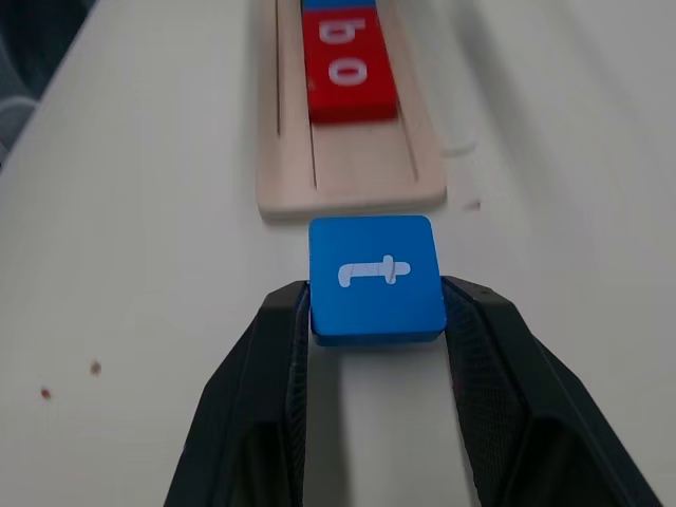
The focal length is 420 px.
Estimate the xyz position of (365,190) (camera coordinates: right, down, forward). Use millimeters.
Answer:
(11, -20, 134)

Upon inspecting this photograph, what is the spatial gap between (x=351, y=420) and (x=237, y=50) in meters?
0.159

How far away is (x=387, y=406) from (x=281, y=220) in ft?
0.214

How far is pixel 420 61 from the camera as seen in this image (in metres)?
0.172

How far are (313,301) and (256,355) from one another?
2.7 cm

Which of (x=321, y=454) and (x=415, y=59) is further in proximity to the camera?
(x=415, y=59)

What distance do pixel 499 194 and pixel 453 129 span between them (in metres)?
0.032

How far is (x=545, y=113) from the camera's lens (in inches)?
6.15

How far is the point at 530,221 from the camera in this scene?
0.133 meters

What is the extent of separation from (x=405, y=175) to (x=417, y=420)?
0.076 metres

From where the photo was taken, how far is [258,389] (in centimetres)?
6.4

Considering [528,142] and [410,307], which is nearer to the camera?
[410,307]

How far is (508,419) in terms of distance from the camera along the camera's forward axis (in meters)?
0.063

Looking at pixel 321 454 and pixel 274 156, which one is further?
pixel 274 156

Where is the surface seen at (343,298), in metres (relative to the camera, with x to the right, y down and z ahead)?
(0.002, 0.010, 0.094)

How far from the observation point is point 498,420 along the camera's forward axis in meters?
0.067

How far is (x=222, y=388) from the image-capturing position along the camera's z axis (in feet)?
0.217

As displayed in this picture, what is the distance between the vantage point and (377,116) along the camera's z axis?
0.148 m

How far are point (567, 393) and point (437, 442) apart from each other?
4.3 centimetres

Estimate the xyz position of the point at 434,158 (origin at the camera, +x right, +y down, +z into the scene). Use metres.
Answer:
(0.034, -0.031, 0.139)

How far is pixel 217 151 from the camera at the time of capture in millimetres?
153
